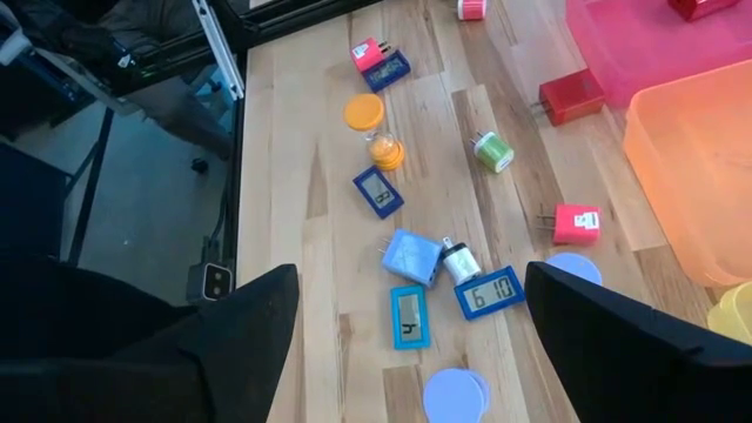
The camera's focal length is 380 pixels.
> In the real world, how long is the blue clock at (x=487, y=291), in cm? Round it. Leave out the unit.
6
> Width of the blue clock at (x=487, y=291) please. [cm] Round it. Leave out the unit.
4
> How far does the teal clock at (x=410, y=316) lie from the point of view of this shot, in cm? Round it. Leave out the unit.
39
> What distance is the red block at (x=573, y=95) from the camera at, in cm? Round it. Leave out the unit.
42
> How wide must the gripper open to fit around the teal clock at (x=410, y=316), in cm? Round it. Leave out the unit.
4
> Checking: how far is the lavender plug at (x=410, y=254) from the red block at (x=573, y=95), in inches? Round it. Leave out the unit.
10
